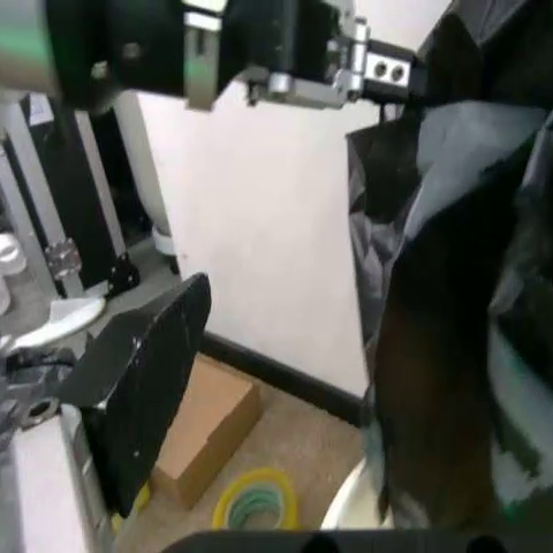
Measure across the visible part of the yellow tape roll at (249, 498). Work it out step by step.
True span ≈ 11.6 cm
Endpoints: (220, 498), (296, 498)
Apparent span = 296 − 220 = 76 px
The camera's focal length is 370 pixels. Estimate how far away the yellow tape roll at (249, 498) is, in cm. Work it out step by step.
Depth = focal length × true span / apparent span = 370 × 11.6 / 76 = 56.5 cm
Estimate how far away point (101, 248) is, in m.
1.120
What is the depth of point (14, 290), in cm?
131.1
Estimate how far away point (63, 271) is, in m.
1.045
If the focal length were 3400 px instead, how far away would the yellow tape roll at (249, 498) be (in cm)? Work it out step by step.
Depth = focal length × true span / apparent span = 3400 × 11.6 / 76 = 518.9 cm
